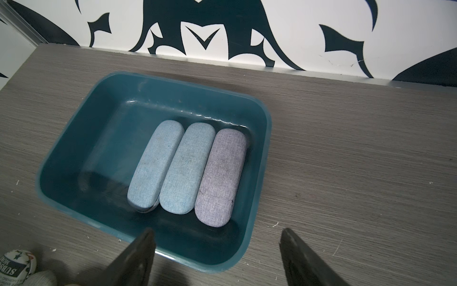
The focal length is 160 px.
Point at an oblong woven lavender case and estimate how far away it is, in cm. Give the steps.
Position in the image: (216, 195)
Edges: (203, 173), (238, 181)
Span in the image = sqrt((238 - 203)^2 + (181 - 173)^2) = 36 px
Actual span: about 5.7 cm
Depth = focal length * actual span / span in the image = 160 * 5.7 / 36 = 25.3 cm
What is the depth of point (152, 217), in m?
0.276
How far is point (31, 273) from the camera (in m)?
0.260
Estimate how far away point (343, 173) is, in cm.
28.5
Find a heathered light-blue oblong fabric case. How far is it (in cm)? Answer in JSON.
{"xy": [148, 178], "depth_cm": 27.0}
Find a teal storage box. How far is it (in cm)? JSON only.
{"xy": [86, 171], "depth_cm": 31.3}
